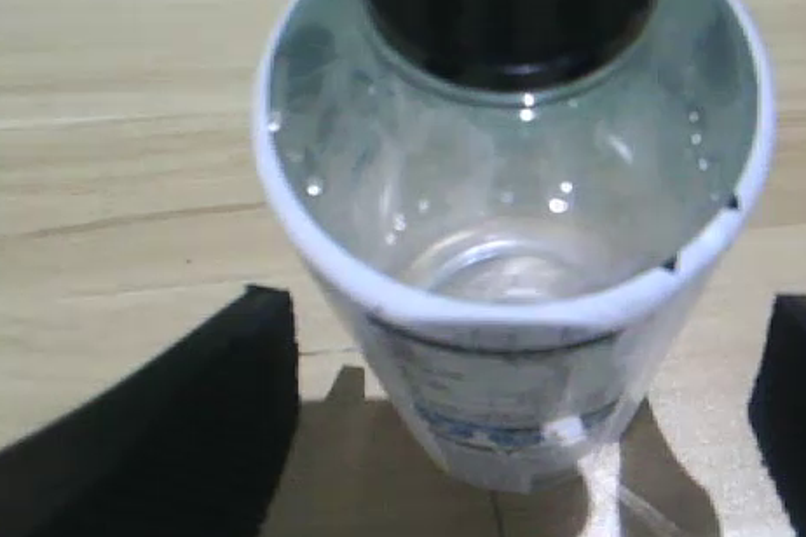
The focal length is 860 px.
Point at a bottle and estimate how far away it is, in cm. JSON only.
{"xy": [513, 124], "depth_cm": 8.6}
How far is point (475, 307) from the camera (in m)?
0.092
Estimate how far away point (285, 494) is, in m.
0.226
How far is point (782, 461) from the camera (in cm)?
11.4
